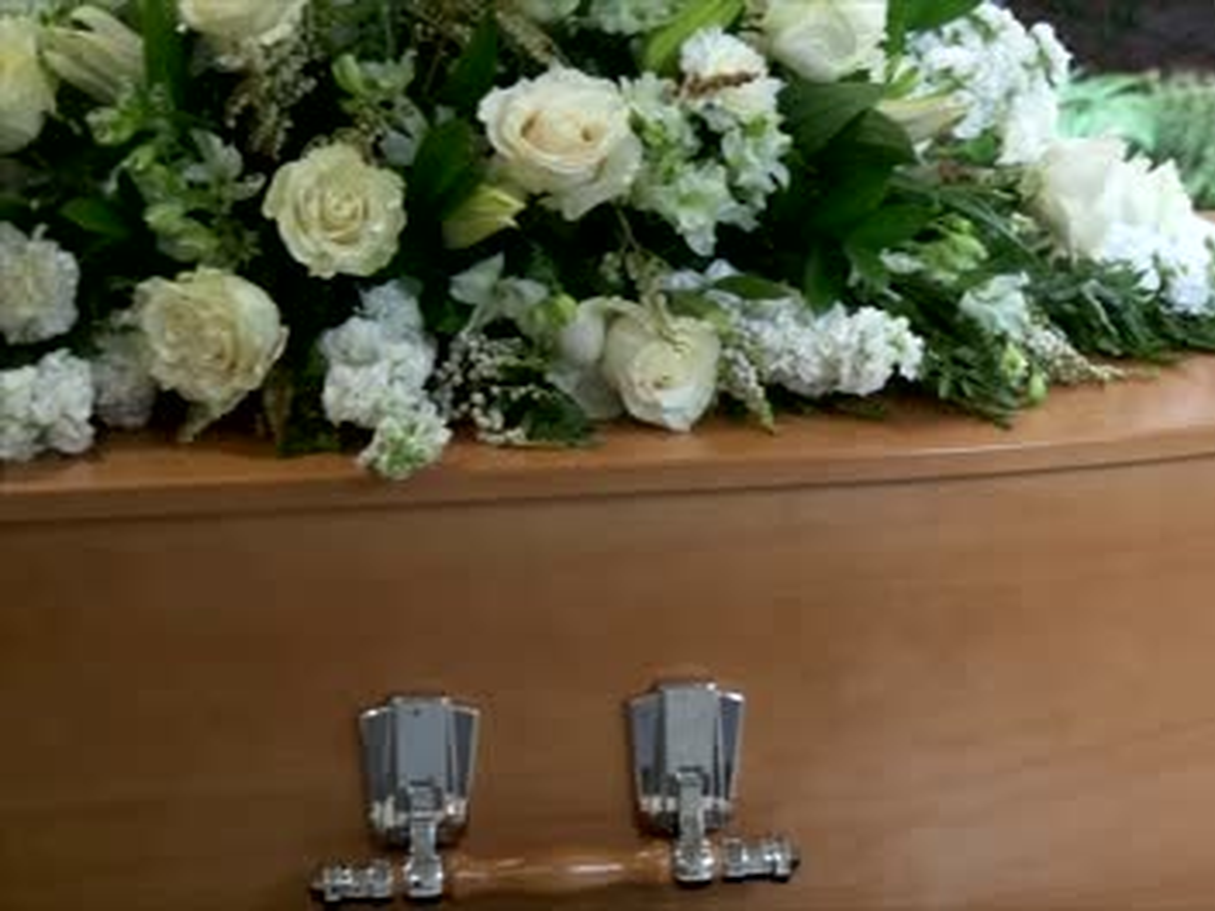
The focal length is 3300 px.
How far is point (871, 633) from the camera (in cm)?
161.6
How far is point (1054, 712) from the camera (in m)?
1.669
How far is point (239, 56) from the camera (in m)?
1.592
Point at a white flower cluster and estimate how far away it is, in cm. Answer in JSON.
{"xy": [685, 153], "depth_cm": 162.3}
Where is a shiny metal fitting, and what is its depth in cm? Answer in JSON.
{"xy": [698, 785], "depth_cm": 161.8}
